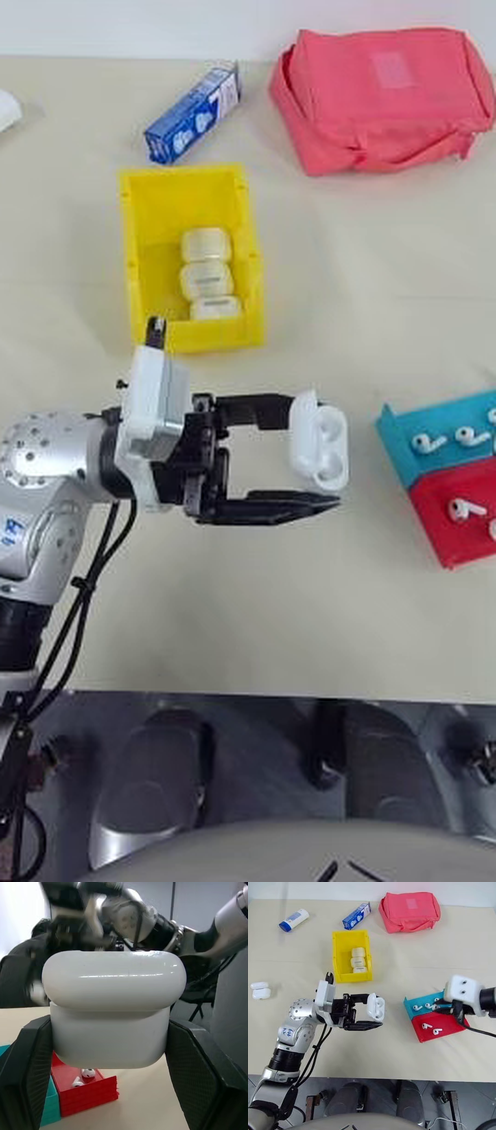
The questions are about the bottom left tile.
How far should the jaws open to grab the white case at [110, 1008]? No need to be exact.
0.05 m
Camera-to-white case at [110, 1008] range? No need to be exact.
0.08 m
